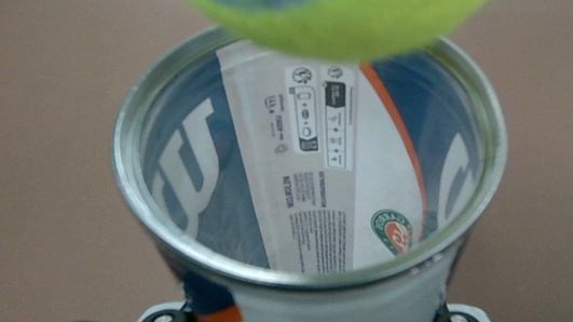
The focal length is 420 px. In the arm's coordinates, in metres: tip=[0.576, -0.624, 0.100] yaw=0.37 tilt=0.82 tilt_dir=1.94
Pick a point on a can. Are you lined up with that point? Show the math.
Can: at (310, 195)
Going straight down, the gripper lands at: (322, 293)
Gap right in the picture ≈ -0.005 m
Gap up in the picture ≈ 0.030 m
Picture right, in the arm's axes = (cos(yaw), sin(yaw)) = (cos(0.37), sin(0.37)) = (0.932, 0.362)
Picture up, in the arm's axes = (-sin(yaw), cos(yaw)) = (-0.362, 0.932)
Move = gap right × picture right + gap up × picture up = -0.005 × (0.932, 0.362) + 0.030 × (-0.362, 0.932) = (-0.016, 0.026) m
Target = tip + move = (0.576, -0.624) + (-0.016, 0.026) = (0.560, -0.598) m
Length of the move = √((-0.016)² + 0.026²) = 0.031 m
Lined up (within 0.02 m)? 0.031 ≥ 0.02, so no
